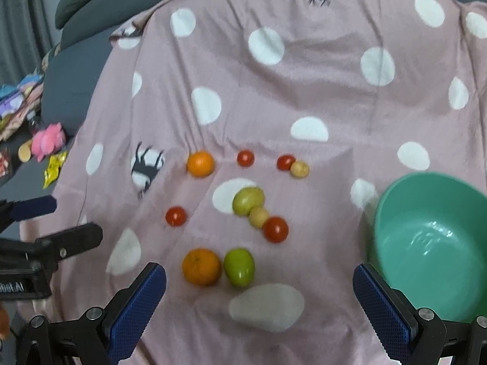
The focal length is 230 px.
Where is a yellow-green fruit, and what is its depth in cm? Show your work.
Position in the image: (251, 196)
Edge pixels: (232, 209), (262, 191)
Apparent span = √((262 - 232)² + (209 - 191)²) = 35 px
Actual span ≈ 4.4 cm
Distance from the camera = focal length × actual span / apparent span = 230 × 4.4 / 35 = 28.9 cm
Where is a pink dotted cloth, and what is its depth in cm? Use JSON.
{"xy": [350, 68], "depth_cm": 33.6}
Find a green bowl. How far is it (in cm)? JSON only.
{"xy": [443, 245], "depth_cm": 20.6}
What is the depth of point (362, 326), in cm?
14.4
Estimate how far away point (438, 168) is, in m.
0.302
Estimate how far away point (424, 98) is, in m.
0.331
